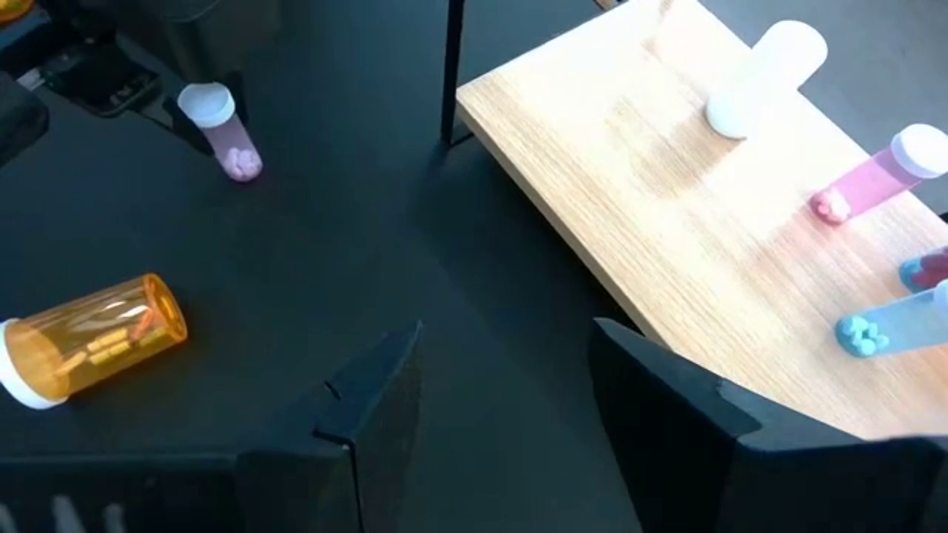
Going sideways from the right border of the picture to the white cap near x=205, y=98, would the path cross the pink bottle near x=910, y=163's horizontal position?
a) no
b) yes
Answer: b
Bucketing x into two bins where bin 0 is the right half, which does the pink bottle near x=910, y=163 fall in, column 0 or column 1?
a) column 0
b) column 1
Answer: a
